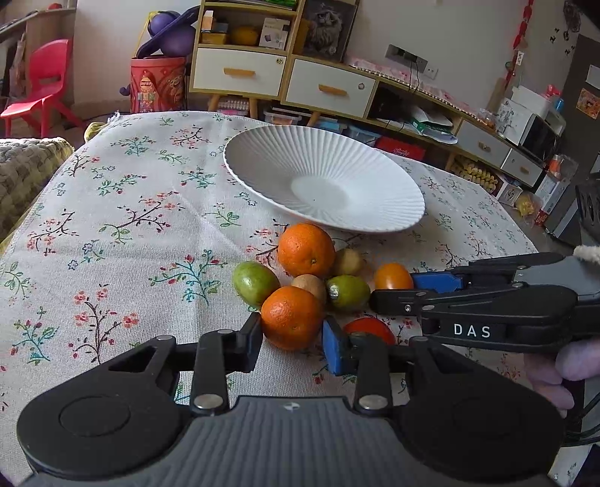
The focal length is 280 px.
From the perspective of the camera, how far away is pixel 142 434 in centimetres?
4.4

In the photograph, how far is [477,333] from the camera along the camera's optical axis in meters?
0.10

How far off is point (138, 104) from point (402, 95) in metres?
1.22

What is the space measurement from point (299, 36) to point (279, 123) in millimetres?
424

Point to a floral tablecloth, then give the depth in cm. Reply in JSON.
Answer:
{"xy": [113, 210], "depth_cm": 20.9}

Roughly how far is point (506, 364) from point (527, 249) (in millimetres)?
334

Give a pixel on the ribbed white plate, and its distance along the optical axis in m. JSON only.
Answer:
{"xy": [263, 157], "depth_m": 0.287}

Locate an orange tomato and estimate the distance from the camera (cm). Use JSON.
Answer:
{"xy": [393, 276], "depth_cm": 19.7}

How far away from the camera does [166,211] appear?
22.4cm

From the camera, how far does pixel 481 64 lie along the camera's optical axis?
108.7 cm

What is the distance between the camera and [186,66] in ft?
3.11

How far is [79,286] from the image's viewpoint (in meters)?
0.15

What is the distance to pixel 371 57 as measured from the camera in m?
1.11

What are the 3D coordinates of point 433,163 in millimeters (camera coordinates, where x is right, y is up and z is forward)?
(831, 548, 1423)

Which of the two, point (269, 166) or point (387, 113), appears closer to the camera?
point (269, 166)

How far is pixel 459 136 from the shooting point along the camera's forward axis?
1.19 meters

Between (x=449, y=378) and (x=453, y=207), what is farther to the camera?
(x=453, y=207)

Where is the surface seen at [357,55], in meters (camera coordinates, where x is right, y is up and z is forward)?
(0.327, 1.008, 1.106)

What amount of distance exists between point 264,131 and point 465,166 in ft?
5.15

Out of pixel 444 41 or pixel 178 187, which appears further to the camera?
pixel 444 41
